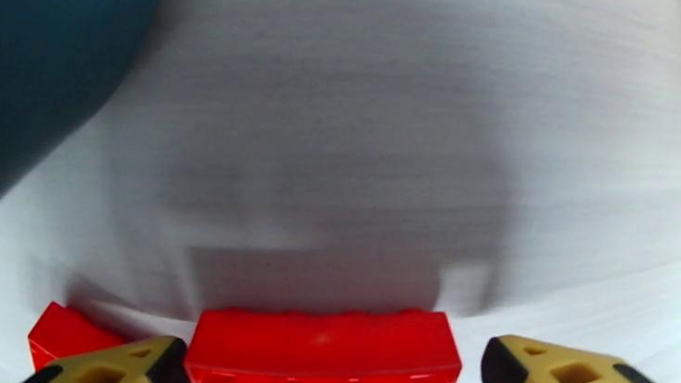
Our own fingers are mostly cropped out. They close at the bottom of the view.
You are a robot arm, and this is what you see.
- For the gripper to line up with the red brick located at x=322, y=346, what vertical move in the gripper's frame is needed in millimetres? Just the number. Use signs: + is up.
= 13
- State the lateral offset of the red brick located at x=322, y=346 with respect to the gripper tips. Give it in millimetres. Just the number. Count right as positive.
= -3
